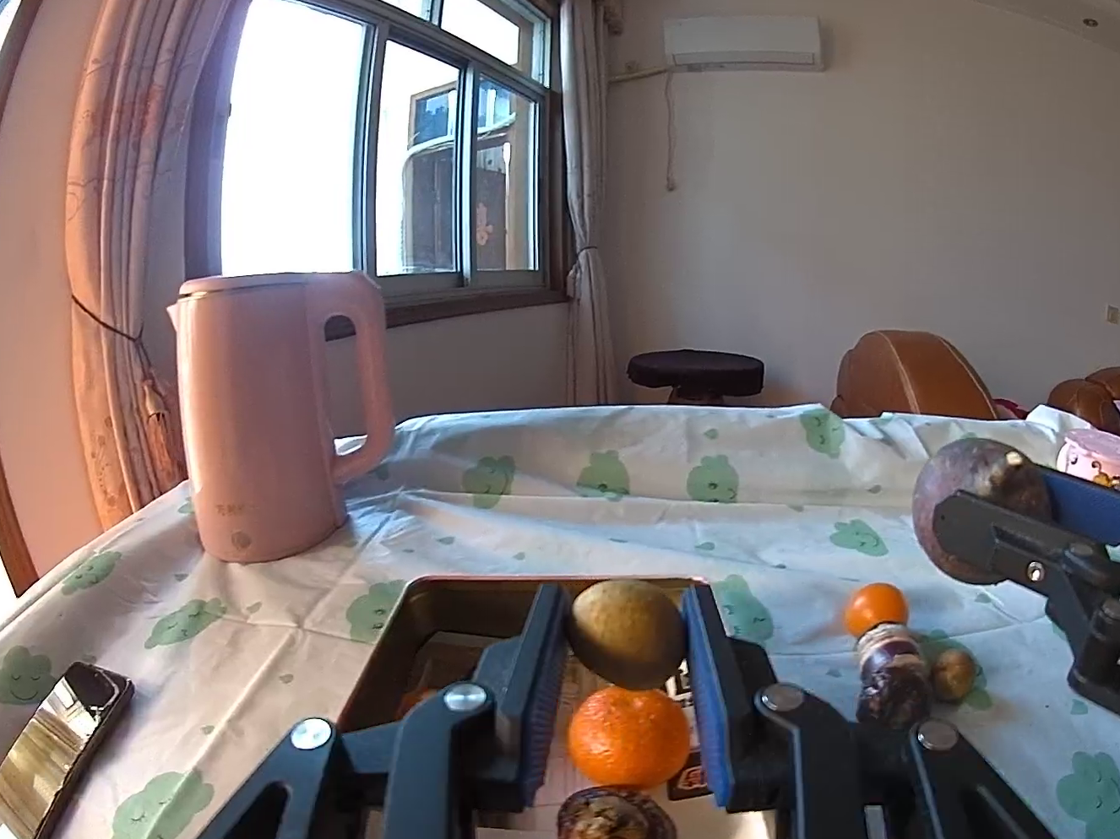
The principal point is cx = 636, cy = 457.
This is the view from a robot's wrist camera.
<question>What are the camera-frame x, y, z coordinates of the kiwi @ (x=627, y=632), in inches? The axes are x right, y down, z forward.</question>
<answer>0.0, 1.3, 4.1</answer>
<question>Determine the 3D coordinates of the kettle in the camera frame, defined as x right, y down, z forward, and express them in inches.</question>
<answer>-10.4, 0.1, 12.5</answer>
